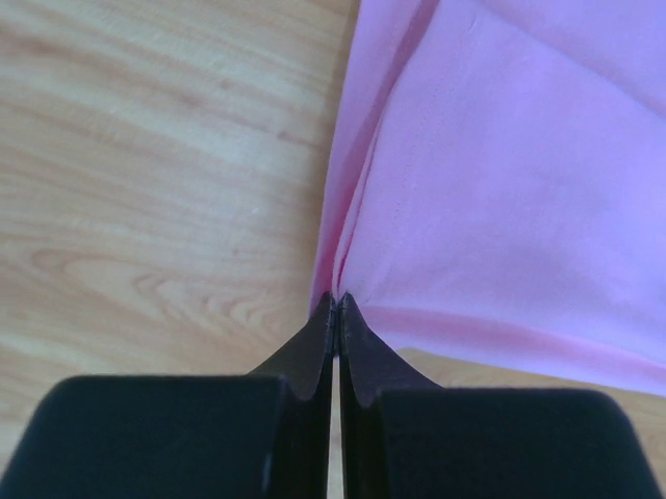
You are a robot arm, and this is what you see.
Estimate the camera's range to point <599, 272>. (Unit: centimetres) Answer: 18.9 cm
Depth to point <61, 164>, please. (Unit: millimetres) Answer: 160 mm
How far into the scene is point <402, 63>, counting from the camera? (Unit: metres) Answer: 0.158 m
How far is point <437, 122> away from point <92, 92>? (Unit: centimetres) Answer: 13.5 cm
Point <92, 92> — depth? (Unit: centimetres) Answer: 15.3 cm
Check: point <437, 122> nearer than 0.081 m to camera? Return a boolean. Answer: false
